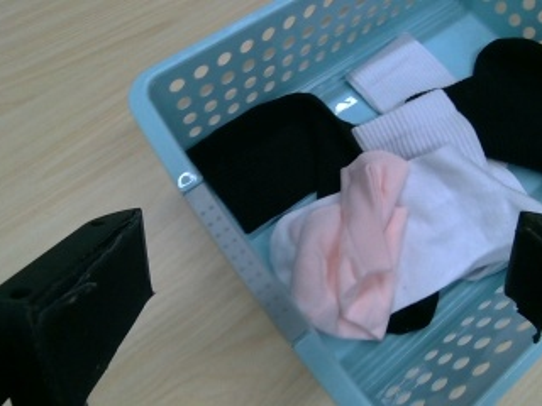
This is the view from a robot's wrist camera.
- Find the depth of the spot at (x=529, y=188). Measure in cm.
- Approximately 25.3cm.
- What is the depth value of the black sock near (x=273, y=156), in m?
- Approximately 0.251m.
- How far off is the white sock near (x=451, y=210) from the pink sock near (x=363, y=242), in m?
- Approximately 0.066m.
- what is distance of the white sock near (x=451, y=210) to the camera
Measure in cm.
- Approximately 22.2cm.
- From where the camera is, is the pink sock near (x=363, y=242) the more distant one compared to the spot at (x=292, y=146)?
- No.
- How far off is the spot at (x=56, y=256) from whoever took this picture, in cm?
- Approximately 7.1cm.
